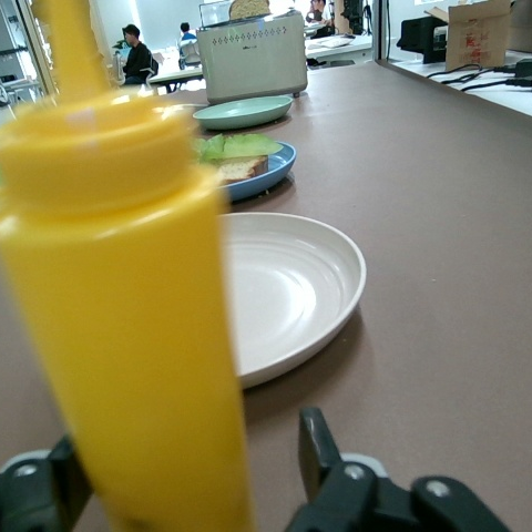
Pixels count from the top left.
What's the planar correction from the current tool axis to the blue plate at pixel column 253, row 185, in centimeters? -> 3.2 centimeters to the right, 11.1 centimeters up
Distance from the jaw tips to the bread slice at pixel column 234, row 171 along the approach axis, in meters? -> 0.329 meters
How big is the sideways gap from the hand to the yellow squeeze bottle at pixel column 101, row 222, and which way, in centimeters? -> 1.6 centimeters to the left
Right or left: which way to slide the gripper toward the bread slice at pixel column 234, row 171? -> right
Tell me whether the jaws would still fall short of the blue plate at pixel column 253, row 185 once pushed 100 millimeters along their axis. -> yes
